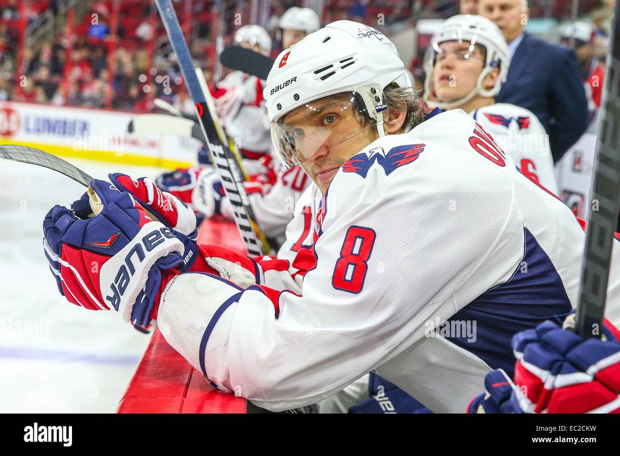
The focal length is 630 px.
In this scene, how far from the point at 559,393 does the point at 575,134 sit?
2797 mm

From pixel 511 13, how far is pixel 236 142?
6.17ft

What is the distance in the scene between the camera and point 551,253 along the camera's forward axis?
116 centimetres

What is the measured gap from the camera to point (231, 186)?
2205 millimetres

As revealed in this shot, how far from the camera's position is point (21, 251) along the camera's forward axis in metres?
3.72

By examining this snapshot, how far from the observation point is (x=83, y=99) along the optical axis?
916cm

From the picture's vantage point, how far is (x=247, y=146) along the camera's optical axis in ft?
14.1

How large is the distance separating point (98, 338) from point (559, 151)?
2.50 m

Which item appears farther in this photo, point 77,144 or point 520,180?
point 77,144

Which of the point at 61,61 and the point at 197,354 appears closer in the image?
the point at 197,354

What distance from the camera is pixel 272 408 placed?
3.87ft

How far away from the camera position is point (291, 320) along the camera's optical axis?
3.58ft

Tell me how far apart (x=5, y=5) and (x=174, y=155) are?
4526mm

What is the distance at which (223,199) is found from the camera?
125 inches

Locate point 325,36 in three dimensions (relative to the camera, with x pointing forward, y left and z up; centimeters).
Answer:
(147, -4, 45)

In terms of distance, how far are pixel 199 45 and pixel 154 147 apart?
10.1 feet

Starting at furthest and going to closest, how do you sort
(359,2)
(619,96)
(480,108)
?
(359,2), (480,108), (619,96)

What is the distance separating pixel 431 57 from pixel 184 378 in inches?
75.4

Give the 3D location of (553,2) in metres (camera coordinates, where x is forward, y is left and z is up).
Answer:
(8.62, -3.34, 3.09)

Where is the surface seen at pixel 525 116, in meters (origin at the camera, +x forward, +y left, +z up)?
(2.39, -0.82, 0.42)

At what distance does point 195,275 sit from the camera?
1.22 m

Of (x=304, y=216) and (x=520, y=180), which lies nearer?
(x=520, y=180)

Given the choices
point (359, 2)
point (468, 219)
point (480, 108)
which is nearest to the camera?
point (468, 219)
